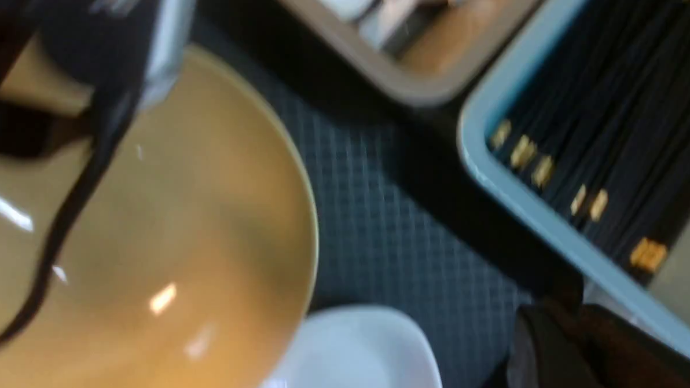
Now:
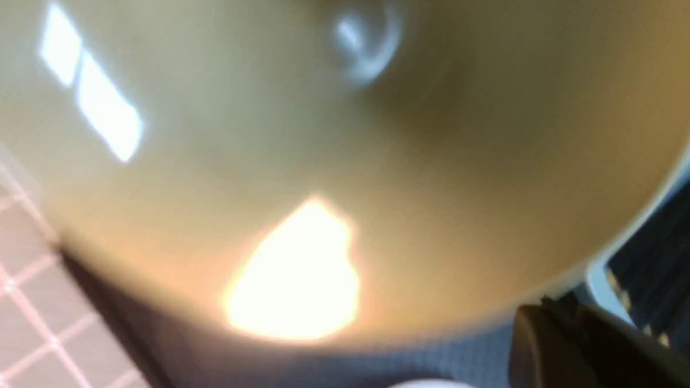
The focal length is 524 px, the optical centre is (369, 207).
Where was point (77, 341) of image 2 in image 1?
out of view
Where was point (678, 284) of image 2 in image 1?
[610, 131]
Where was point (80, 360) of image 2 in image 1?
out of view
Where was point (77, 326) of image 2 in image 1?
out of view
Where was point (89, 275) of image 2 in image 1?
out of view
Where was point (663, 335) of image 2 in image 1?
[601, 193]
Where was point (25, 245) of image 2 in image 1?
out of view
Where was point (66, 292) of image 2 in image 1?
out of view
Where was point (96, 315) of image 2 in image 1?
out of view
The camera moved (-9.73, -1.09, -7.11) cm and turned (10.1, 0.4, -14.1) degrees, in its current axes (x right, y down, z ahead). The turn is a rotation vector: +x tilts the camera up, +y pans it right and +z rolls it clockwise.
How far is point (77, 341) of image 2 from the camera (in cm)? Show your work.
Match in image 1: out of view, so can't triangulate
Depth: about 36.3 cm
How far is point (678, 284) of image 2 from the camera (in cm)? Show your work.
Match in image 1: (610, 131)
Lens distortion: small
With the camera's turn undone = (610, 131) rotated by (-10.1, -0.4, 14.1) degrees = (606, 283)
Shift in x = 606 - 678 = -72 px
Pixels from centre = 606 - 369 = 237 px
Depth = (focal length * move right - pixels from centre * move ahead) / shift = (524 * (-9.73) - 237 * (-7.11)) / (-72) = (-5098.52 - (-1685.07)) / (-72) = -3413.45 / (-72) = 47.4 cm
